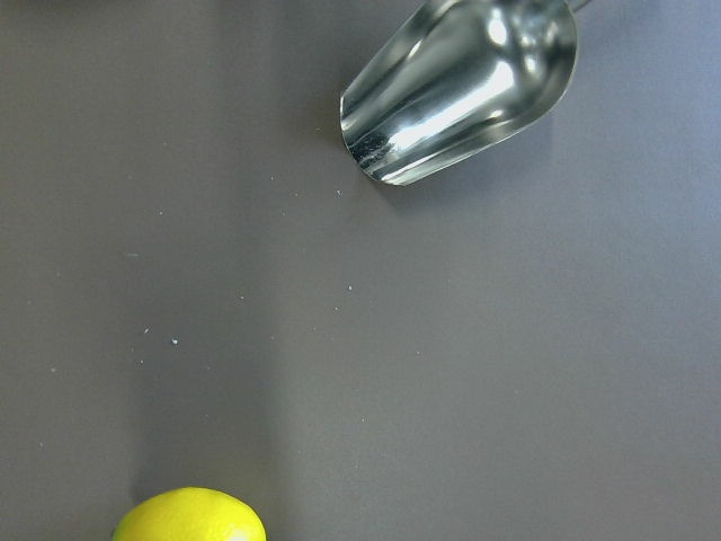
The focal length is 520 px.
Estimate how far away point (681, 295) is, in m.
0.347
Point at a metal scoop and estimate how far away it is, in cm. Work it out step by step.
Position in the image: (471, 70)
Edge pixels: (341, 129), (573, 19)
Size in the image = sqrt((573 - 341)^2 + (129 - 19)^2) = 257 px
True size: about 14.8 cm
Distance from the camera = focal length * true size / size in the image = 520 * 14.8 / 257 = 29.9 cm
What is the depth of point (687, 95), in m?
0.347
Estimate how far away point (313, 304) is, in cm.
34.0
